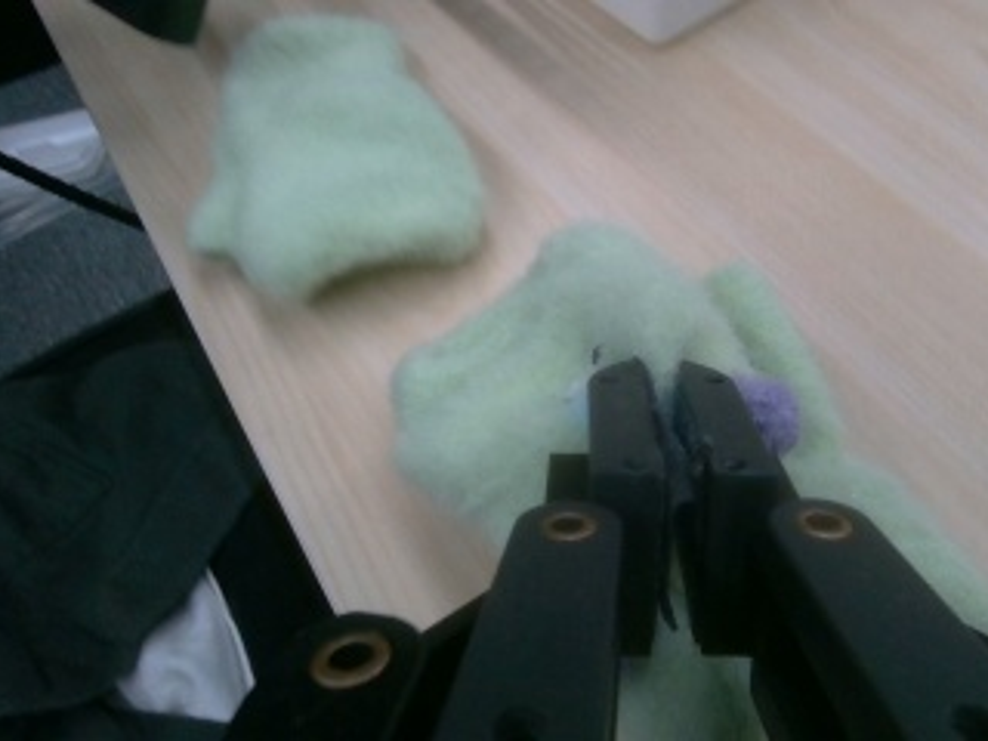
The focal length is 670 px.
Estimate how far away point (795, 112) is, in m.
0.22
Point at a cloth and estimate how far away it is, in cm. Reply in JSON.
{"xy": [103, 461], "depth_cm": 28.6}
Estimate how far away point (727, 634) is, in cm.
7.6
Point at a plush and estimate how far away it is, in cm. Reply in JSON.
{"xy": [344, 192], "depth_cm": 18.2}
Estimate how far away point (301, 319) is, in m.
0.20
